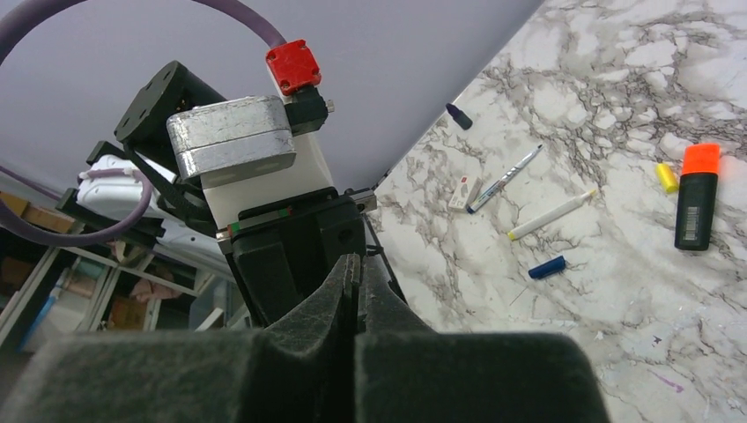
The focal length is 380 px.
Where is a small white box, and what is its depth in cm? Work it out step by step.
Location: (468, 185)
Edge pixels: (458, 210), (472, 177)
Apparent span = √((472 − 458)² + (210 − 177)²) = 36 px
Physical span ≈ 5.5 cm
Distance from the camera = focal length × physical span / apparent span = 380 × 5.5 / 36 = 58.1 cm
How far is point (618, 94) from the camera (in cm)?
47.3
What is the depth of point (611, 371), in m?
0.346
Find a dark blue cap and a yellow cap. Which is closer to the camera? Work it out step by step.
Dark blue cap: at (553, 266), depth ≈ 42.5 cm
Yellow cap: at (668, 180), depth ≈ 37.7 cm
Comparison: 37.7 < 42.5
Answer: yellow cap
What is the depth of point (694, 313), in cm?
32.2
